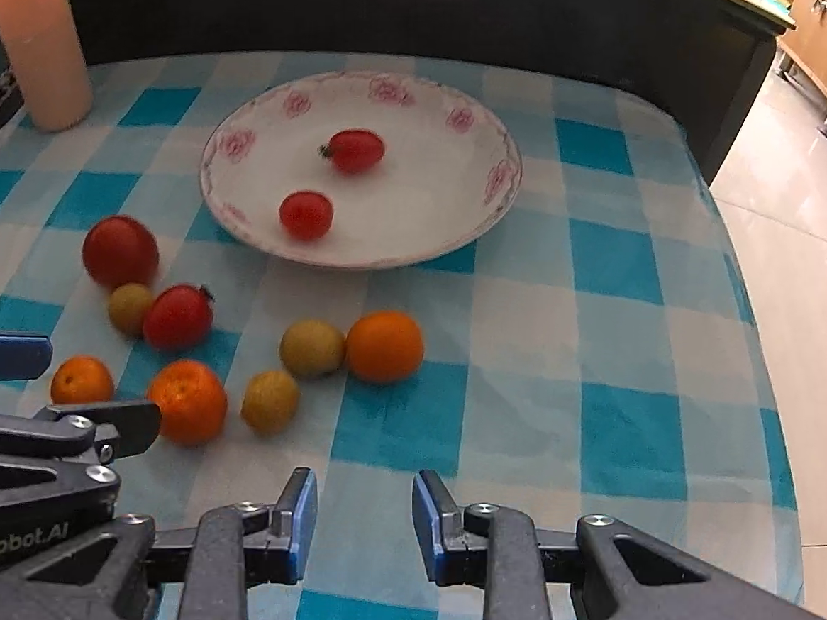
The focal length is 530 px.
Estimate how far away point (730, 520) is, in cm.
20.1
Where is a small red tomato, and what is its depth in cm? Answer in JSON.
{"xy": [306, 211], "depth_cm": 26.5}
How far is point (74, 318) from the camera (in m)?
0.26
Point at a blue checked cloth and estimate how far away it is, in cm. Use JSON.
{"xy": [594, 371], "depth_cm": 24.6}
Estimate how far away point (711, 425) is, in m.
0.23
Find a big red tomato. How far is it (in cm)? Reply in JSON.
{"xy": [120, 252], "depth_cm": 24.9}
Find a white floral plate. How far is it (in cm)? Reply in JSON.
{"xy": [448, 176], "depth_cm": 30.6}
